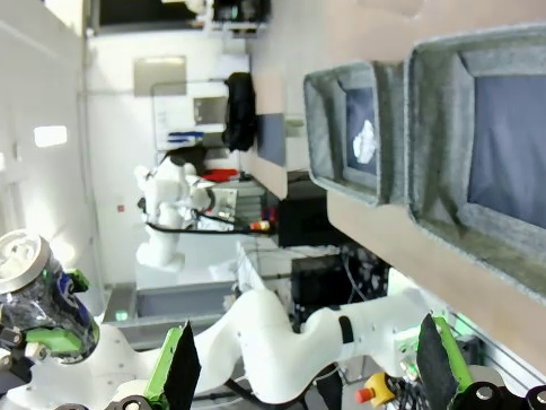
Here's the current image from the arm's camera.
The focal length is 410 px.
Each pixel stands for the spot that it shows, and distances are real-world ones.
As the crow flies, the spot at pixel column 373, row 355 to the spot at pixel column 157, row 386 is 79 cm.
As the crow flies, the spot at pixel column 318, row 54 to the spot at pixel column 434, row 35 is 297 cm.
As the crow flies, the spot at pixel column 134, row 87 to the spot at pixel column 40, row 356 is 597 cm.
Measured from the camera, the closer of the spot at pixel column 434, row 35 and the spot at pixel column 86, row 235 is the spot at pixel column 434, row 35.
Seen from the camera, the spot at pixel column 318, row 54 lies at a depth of 330 cm.
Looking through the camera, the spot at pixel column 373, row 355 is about 82 cm away.
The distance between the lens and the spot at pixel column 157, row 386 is 11 cm.
